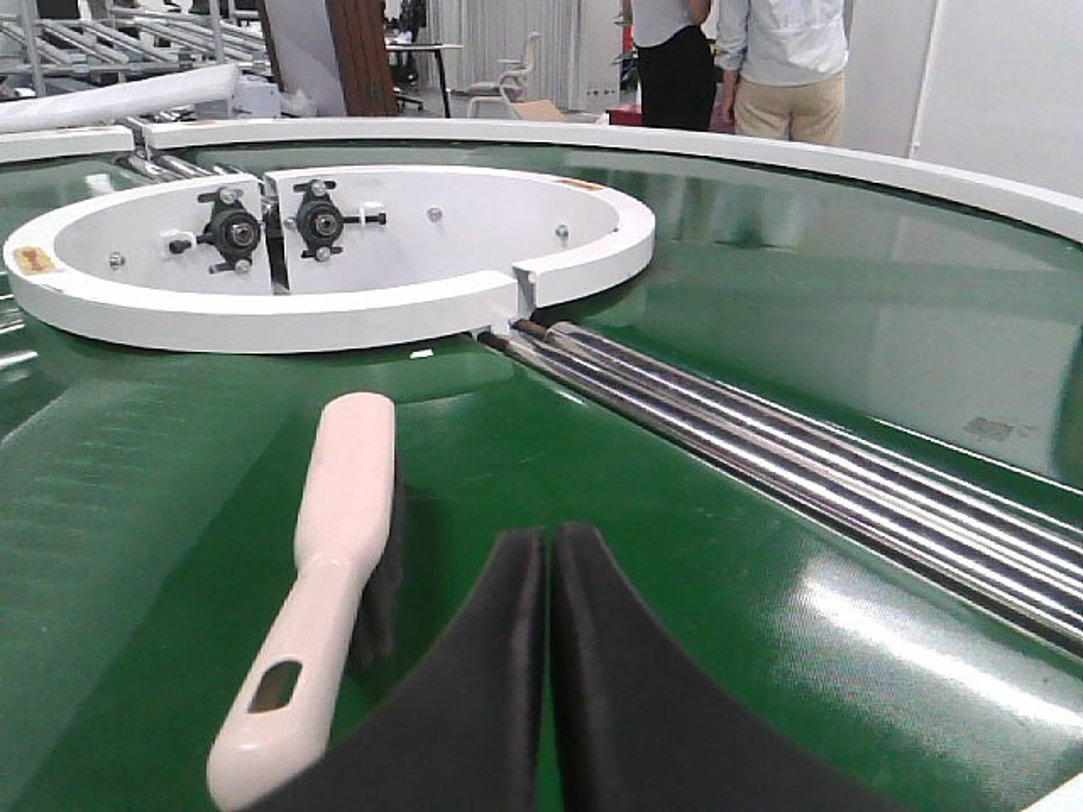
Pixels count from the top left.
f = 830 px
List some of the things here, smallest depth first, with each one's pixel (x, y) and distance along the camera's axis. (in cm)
- silver metal rod: [1048, 604]; 37.8 cm
- black metal valve: [234, 232]; 101.9 cm
- black metal valve: [320, 224]; 109.6 cm
- white ring-shaped frame: [459, 249]; 114.3 cm

